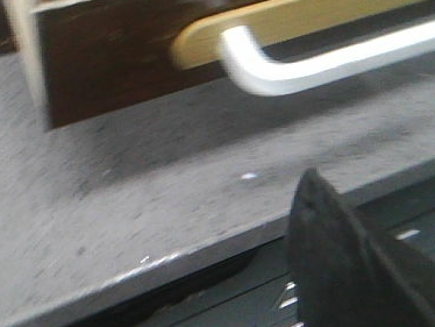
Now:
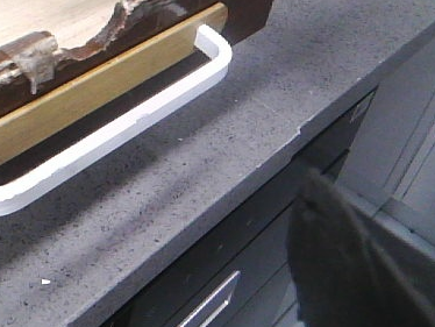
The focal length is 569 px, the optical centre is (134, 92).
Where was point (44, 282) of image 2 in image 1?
[248, 176]
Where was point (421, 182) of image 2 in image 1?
out of view
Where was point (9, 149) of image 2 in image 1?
[289, 30]
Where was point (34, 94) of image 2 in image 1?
out of view
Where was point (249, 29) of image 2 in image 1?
out of view
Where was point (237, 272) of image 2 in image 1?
[415, 232]
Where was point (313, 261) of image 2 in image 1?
on the gripper
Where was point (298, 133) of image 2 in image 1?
out of view
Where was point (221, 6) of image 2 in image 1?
out of view
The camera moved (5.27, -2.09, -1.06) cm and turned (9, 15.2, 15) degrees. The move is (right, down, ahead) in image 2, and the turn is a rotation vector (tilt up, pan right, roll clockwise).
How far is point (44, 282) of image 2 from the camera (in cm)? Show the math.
Same point in image 1: (248, 176)
Lens distortion: small
With the camera's turn undone = (248, 176) rotated by (-9, -15.2, -15) degrees = (128, 253)
Parallax in x = 128 − 44 = 84 px
Pixels from centre = 128 − 134 = -6 px
Depth = (focal length × move right − pixels from centre × move ahead) / parallax = (569 × 5.27 − (-6) × (-1.06)) / 84 = (2998.63 − 6.36) / 84 = 2992.27 / 84 = 35.6 cm
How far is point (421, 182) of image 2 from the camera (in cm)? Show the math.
Same point in image 1: out of view, so can't triangulate
Depth by eye ≈ 120.9 cm
